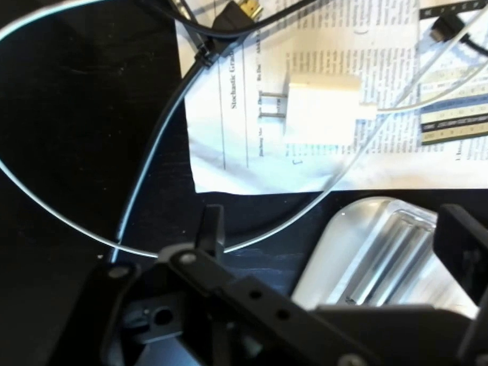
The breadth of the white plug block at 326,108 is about 2.4 inches.
